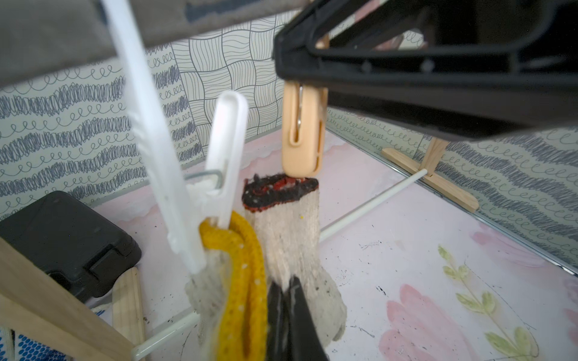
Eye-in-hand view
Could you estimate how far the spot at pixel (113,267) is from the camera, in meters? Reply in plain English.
The z-distance from the camera to the spot at pixel (113,267) is 0.277 meters.
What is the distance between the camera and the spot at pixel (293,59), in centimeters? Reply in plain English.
The z-distance from the camera to the spot at pixel (293,59) is 7.1 centimeters.
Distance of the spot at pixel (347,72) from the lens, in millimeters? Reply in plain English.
The spot at pixel (347,72) sits 62 millimeters from the camera.
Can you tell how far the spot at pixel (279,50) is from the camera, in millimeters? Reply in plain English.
From the viewpoint of this photo, the spot at pixel (279,50) is 72 millimeters away.
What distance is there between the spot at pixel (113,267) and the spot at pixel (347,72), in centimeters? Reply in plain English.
The distance from the spot at pixel (113,267) to the spot at pixel (347,72) is 36.4 centimeters.
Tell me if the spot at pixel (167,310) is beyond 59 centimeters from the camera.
No.
